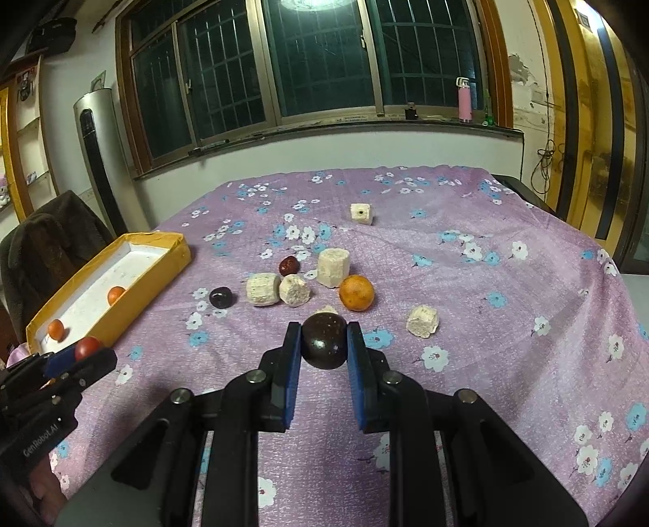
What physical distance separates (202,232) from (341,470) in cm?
44.4

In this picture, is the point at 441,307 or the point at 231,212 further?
the point at 231,212

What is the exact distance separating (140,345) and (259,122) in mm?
1535

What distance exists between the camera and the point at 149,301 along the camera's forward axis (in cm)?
27.2

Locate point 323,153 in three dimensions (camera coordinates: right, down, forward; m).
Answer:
(0.012, -0.593, 1.200)

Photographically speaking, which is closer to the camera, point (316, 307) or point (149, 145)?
point (316, 307)

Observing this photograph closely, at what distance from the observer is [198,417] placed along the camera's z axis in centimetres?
5.9

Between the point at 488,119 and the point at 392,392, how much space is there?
137.0 cm

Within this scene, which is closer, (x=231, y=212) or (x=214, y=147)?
(x=231, y=212)

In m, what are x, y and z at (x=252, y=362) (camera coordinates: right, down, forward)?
(-0.056, 0.077, 0.187)

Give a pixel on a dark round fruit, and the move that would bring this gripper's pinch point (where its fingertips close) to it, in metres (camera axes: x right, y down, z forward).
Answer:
(324, 341), offset (0.000, -0.004, -0.024)

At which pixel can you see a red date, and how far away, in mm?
[288,265], 275 mm

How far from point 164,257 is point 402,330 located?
11.97 inches

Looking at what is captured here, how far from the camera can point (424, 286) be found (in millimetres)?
229

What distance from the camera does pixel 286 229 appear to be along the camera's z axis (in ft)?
1.19

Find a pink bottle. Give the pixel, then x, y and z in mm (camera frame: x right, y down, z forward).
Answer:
(465, 99), at (672, -785, 828)

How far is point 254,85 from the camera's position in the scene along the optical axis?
1218mm

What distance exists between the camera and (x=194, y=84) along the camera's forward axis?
3.993 ft

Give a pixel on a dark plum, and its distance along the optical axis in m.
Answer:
(221, 297), 0.242 m

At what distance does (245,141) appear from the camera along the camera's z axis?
1.25 meters

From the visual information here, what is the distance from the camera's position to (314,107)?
3.942ft
